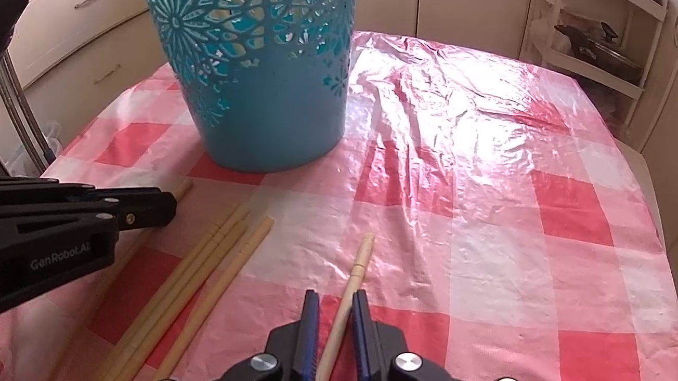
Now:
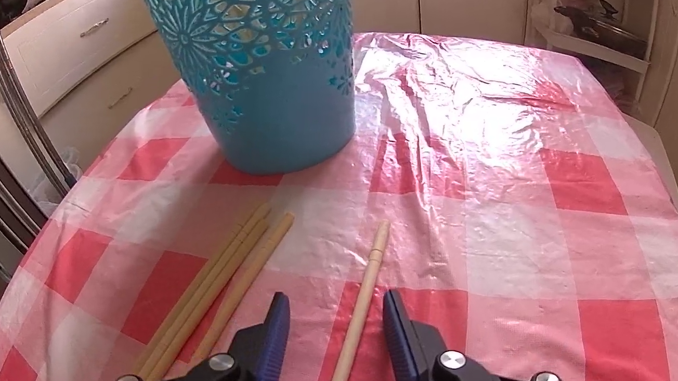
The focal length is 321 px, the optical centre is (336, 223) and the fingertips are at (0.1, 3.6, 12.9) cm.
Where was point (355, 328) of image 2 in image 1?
[332, 345]
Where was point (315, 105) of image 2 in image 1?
[306, 104]
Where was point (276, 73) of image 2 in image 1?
[269, 67]
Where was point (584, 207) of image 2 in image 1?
[570, 235]
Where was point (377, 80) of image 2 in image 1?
[370, 82]
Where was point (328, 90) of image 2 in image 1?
[321, 90]
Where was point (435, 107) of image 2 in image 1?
[428, 116]
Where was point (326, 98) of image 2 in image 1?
[318, 98]
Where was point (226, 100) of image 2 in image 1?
[213, 91]
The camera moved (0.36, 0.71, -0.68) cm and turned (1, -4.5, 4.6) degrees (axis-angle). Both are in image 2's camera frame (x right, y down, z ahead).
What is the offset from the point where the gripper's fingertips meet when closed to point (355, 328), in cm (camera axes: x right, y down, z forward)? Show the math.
Match in image 1: (332, 345)
Lens distortion: too large to triangulate
Estimated depth ≈ 12.3 cm
Right of the camera ≈ 0.7 cm
Down from the camera ≈ 4.2 cm
From the fingertips = (right, down, depth) − fingertips = (0.7, 4.2, 12.3) − (0.1, 3.6, 12.9) = (0.6, 0.6, -0.6) cm
If I closed now, would that point be between the fingertips? yes
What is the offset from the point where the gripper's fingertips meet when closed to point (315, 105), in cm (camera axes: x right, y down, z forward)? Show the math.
Match in image 1: (306, 104)
Lens distortion: small
Corrected for the turn = (306, 104) rotated by (-1, 4.5, -4.6) degrees = (322, 113)
Disparity in y = 113 − 105 = 8 px, too small to triangulate
Estimated depth ≈ 16.8 cm
Right of the camera ≈ -1.1 cm
Down from the camera ≈ -6.5 cm
From the fingertips = (right, down, depth) − fingertips = (-1.1, -6.5, 16.8) − (0.1, 3.6, 12.9) = (-1.2, -10.1, 3.9) cm
If I closed now, would that point be between the fingertips? no
